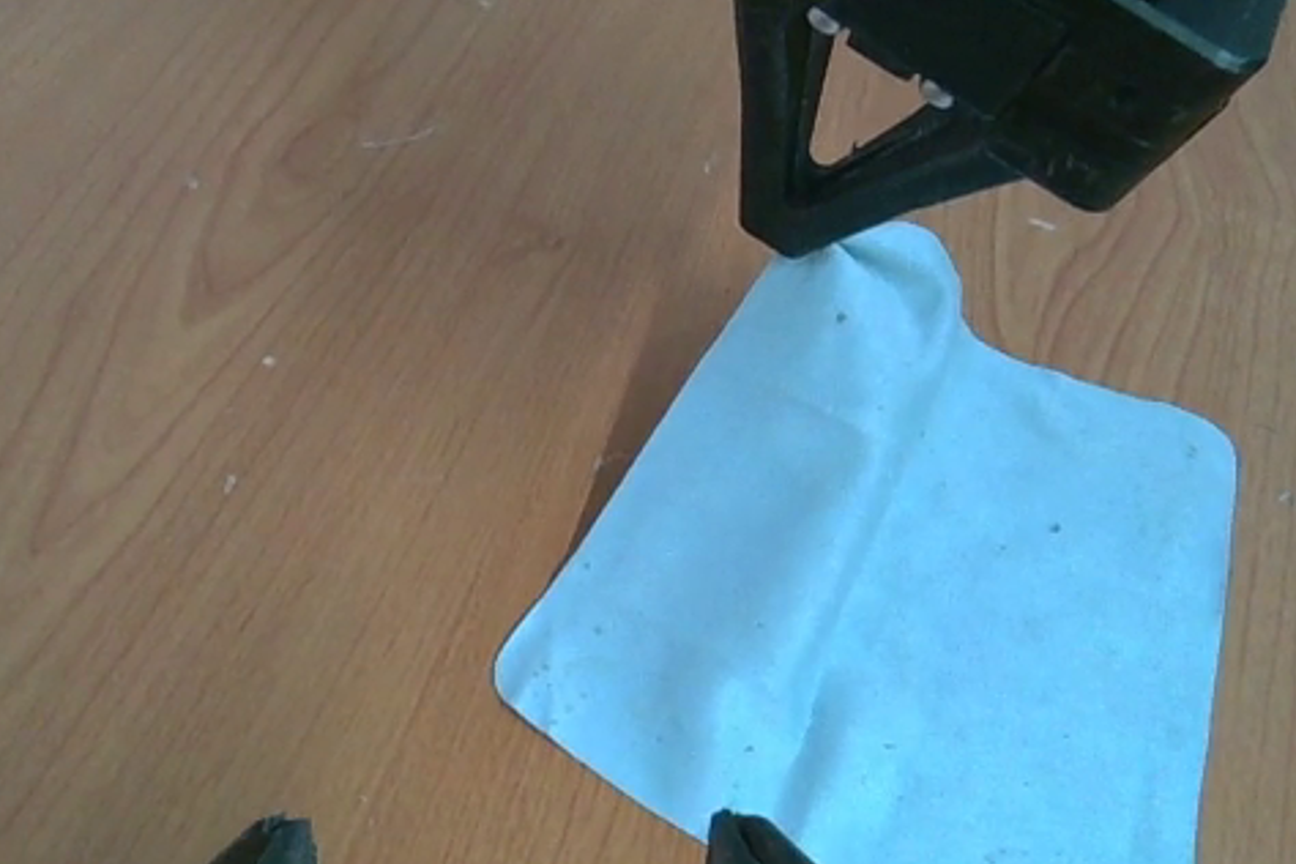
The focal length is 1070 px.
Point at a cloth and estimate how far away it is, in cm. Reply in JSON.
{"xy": [889, 605], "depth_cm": 22.3}
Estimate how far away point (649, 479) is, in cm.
23.9
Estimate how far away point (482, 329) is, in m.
0.27
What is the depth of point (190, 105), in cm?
31.3
